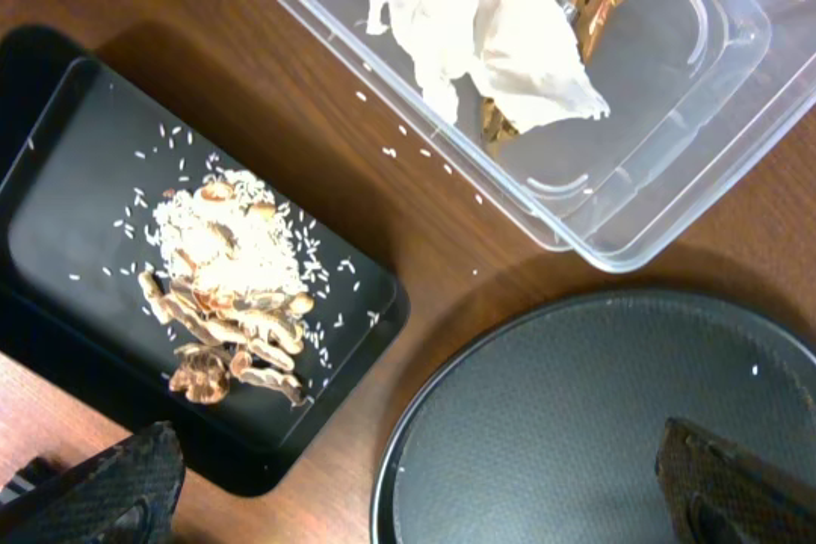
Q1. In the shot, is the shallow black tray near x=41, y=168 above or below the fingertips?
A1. Above

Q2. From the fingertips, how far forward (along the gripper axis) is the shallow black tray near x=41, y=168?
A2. 24.2 cm

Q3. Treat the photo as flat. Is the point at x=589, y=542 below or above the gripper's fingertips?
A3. Below

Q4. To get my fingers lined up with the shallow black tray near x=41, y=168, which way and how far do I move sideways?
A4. Left by 24.8 cm

